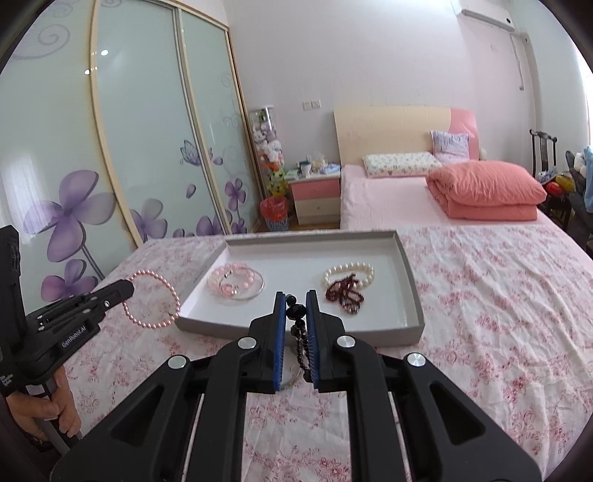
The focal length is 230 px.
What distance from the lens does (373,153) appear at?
1.964m

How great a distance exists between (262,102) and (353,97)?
89.1 cm

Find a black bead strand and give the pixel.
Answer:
(297,315)

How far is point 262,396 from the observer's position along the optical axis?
19.4cm

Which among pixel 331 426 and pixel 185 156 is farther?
pixel 185 156

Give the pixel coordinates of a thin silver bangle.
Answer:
(256,293)

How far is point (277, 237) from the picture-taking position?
42.4 centimetres

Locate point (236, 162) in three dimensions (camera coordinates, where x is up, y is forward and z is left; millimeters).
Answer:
(703, 1939, 539)

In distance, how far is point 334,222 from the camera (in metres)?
2.087

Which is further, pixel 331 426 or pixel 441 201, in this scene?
pixel 441 201

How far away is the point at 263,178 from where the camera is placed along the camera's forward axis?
2.422 m

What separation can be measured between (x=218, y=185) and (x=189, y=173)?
0.316 metres

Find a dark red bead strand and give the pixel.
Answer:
(343, 295)

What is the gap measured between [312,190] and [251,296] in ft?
5.795

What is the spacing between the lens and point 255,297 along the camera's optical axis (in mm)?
335

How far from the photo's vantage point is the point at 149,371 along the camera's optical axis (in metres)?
0.225

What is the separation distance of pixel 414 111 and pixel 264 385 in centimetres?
233.3

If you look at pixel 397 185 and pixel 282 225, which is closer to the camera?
pixel 397 185

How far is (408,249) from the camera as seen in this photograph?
1.211ft

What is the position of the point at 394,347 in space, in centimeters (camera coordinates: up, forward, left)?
(-11.8, 21.7, -10.8)
